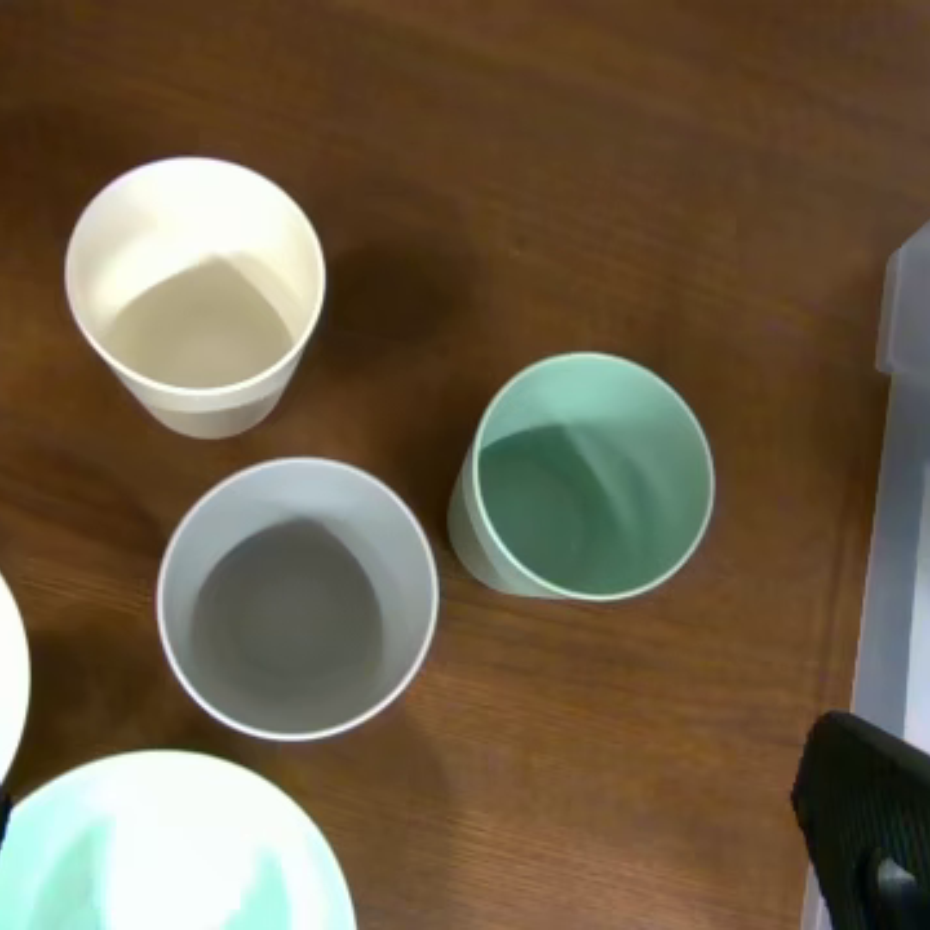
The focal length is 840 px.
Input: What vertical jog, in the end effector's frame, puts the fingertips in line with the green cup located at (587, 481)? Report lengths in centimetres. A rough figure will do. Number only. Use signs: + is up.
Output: -8
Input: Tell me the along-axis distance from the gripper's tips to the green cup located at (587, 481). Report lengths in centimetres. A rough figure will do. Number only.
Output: 22
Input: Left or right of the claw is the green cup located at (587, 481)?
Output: right
